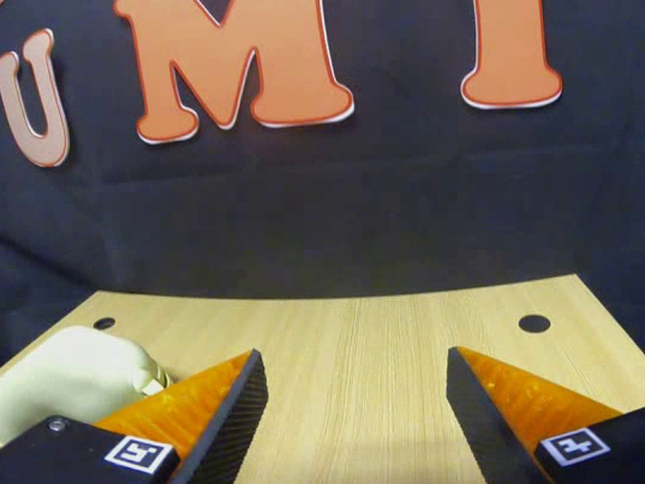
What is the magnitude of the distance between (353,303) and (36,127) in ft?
2.488

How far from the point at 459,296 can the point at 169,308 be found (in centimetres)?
58.9

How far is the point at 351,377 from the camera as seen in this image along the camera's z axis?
1.799ft

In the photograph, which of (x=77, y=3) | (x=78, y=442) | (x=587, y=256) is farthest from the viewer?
(x=587, y=256)

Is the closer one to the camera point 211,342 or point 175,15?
point 175,15

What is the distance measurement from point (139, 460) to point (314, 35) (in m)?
0.551

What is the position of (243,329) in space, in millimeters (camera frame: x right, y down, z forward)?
(-146, 186, 694)

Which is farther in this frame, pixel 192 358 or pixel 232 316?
pixel 232 316

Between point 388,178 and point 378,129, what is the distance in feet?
0.300

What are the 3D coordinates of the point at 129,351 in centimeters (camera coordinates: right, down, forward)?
(-24.2, 16.3, 43.1)

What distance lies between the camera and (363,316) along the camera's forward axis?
0.690 meters

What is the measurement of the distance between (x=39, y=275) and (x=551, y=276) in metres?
1.223

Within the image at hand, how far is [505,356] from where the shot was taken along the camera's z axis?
0.526 m

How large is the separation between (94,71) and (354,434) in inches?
29.29

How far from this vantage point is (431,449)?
39.6 cm

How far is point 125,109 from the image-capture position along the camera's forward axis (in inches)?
22.15

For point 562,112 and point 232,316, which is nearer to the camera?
point 562,112

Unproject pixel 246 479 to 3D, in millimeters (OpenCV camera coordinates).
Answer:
(-95, 333, 385)

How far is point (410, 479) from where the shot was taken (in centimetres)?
35.9

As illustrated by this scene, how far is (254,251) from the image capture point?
2.342 ft

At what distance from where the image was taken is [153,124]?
57.1 cm

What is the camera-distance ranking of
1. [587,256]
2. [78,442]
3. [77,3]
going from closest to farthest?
[78,442] < [77,3] < [587,256]

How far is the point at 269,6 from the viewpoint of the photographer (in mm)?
445
